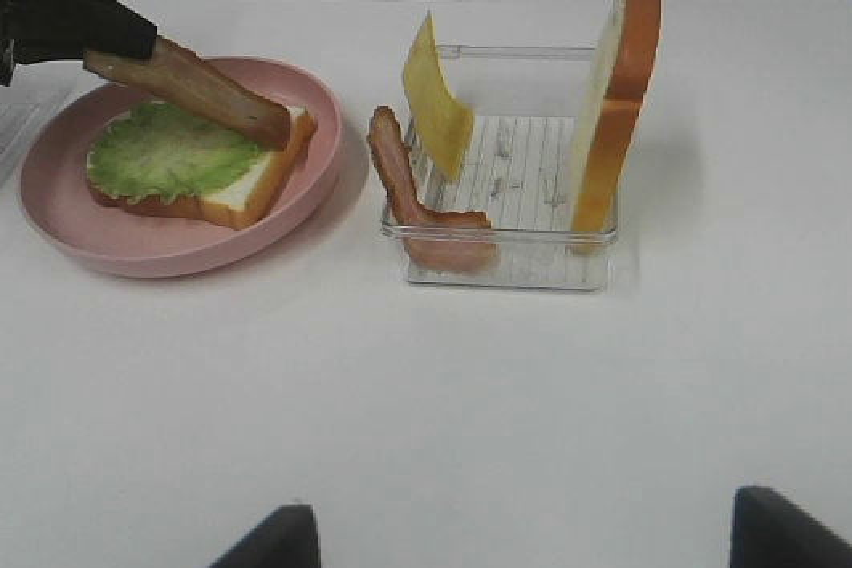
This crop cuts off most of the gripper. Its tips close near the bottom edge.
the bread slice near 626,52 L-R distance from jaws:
Right by 6.2 centimetres.
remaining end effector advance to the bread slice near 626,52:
32.4 centimetres.
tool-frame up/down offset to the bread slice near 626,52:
Up by 6.4 centimetres.
